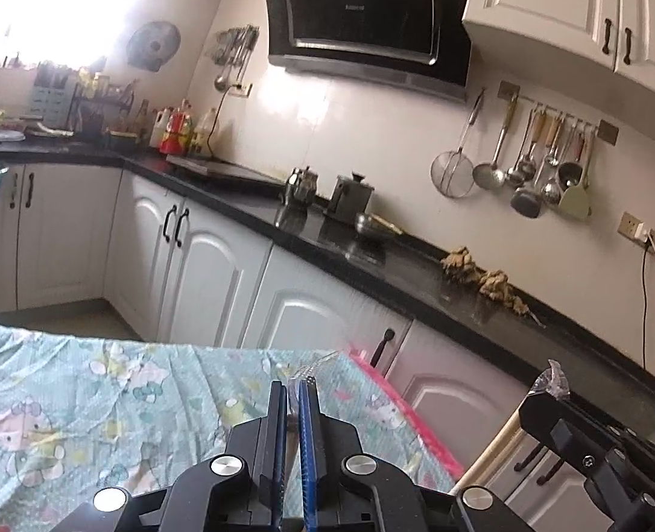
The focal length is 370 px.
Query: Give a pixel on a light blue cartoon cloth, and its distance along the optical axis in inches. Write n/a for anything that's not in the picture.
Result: column 46, row 417, 12.4 inches
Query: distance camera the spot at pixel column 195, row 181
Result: 42.5 inches
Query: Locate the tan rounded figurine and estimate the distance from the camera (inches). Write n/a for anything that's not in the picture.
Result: n/a
